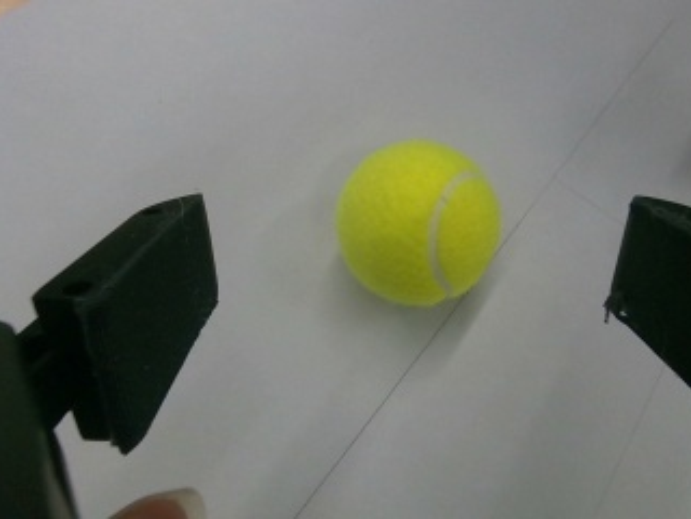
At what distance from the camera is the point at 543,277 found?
222 millimetres

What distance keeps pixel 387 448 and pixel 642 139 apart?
23.7cm

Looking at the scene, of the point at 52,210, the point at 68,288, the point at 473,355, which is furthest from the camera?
the point at 52,210

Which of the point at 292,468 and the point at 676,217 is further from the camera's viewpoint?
the point at 292,468

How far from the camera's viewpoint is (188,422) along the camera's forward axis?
18.5cm

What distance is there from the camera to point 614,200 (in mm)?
246

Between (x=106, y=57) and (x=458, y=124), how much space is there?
20.1cm

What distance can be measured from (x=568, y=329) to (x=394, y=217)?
0.357 ft

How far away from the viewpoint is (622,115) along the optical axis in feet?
0.911

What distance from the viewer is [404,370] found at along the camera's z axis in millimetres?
198

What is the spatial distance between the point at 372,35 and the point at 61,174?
0.193 metres

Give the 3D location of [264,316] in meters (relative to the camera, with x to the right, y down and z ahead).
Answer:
(-0.034, 0.025, 0.206)

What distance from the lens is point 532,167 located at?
254mm

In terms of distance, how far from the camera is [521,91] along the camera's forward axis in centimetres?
28.1

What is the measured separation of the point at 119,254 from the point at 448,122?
8.88 inches

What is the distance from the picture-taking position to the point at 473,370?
7.85 inches

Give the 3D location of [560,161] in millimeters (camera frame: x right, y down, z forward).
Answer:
(123, -56, 257)

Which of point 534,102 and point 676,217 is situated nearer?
point 676,217

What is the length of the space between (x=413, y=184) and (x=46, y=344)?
123 mm

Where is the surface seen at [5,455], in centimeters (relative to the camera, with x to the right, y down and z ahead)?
(-3.4, 1.9, 4.9)

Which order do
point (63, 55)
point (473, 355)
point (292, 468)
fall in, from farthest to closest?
point (63, 55) → point (473, 355) → point (292, 468)

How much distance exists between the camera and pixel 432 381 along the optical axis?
7.73 inches
